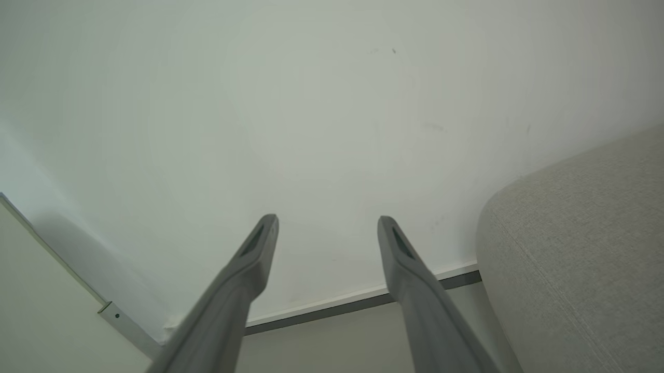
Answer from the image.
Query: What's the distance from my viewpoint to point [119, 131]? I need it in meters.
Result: The depth is 0.623 meters.
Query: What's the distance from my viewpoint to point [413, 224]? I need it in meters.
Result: The depth is 0.621 meters.
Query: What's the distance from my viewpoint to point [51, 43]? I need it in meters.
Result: The depth is 0.537 meters.
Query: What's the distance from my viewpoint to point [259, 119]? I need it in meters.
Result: The depth is 0.556 meters.
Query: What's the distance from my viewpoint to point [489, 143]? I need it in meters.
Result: The depth is 0.504 meters.
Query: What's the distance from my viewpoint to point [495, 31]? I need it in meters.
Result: The depth is 0.416 meters.
